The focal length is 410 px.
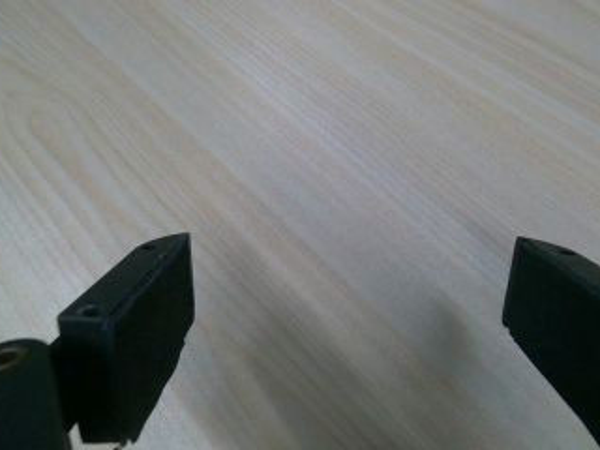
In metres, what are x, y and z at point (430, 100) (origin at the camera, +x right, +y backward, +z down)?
(0.047, -0.145, -0.045)

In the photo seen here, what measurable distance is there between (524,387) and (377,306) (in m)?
0.05

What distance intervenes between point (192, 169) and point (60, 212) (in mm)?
46

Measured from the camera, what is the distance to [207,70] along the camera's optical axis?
0.505ft

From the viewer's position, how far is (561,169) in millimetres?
133

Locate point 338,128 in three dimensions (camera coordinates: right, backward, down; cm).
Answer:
(1.4, -14.3, -3.4)

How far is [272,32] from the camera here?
15.8cm

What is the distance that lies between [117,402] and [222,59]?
0.423ft

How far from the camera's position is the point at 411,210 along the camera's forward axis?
0.13 metres

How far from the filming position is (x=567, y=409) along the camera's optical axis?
111 mm

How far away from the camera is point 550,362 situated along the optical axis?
0.261 feet

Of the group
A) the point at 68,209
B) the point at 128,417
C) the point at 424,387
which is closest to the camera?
the point at 128,417

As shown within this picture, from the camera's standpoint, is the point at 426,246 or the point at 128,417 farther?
the point at 426,246

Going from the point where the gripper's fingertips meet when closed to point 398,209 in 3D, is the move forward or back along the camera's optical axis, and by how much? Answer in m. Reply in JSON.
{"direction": "forward", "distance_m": 0.020}

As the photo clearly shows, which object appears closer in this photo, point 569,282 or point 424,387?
point 569,282

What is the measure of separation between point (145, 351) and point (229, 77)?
0.366 feet

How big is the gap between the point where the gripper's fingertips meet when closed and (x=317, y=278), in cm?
1.9

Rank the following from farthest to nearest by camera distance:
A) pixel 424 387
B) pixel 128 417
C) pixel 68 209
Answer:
pixel 68 209
pixel 424 387
pixel 128 417

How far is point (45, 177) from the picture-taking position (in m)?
0.14

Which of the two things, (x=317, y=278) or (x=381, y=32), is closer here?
(x=317, y=278)

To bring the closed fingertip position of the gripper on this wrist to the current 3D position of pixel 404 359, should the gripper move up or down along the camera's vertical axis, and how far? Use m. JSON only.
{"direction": "down", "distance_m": 0.033}

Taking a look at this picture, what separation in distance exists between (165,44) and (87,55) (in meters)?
0.03

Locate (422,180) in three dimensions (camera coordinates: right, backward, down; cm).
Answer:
(4.1, -13.5, -1.5)

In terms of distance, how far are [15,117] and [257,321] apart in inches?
4.68

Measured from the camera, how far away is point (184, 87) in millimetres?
152

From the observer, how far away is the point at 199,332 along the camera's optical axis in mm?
124

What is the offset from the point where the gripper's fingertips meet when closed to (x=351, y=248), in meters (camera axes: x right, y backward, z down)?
(0.005, -0.017, 0.001)
